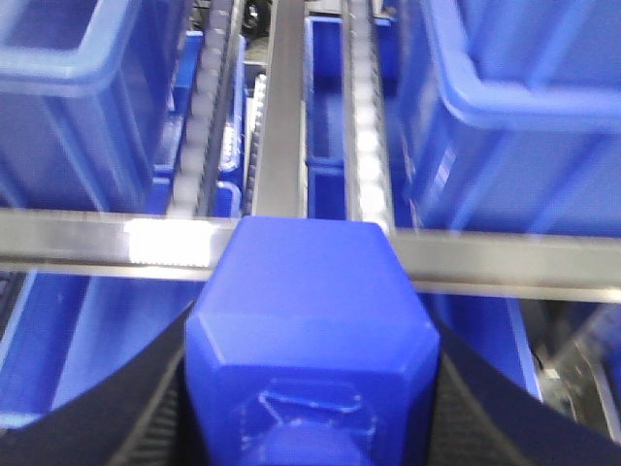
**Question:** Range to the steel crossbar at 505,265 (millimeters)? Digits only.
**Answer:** 424

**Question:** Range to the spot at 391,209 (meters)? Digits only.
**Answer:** 0.454

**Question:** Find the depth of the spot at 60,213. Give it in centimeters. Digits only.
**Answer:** 40.8

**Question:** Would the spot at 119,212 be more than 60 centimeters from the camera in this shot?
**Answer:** No.

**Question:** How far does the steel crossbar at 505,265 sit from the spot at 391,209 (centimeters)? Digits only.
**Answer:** 11.0

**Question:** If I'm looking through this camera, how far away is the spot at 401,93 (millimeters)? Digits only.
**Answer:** 473

